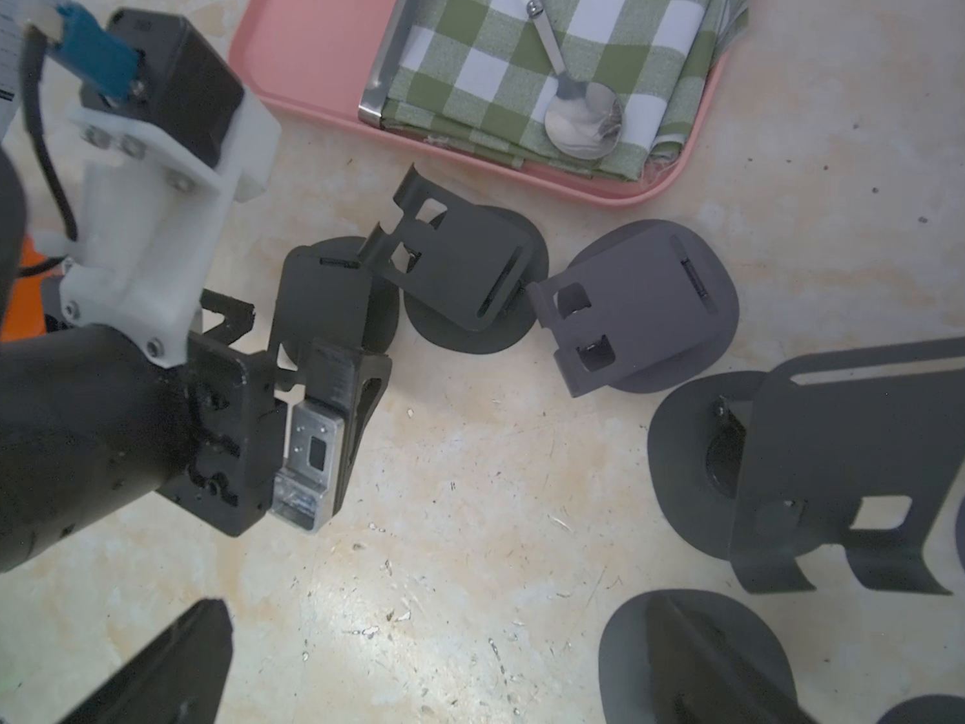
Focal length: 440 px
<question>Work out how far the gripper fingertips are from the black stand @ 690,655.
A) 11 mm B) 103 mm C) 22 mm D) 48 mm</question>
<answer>D</answer>
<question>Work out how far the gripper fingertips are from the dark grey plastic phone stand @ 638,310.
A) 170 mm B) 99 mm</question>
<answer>A</answer>
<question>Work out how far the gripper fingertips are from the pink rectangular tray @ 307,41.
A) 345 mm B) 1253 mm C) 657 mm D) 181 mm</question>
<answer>A</answer>
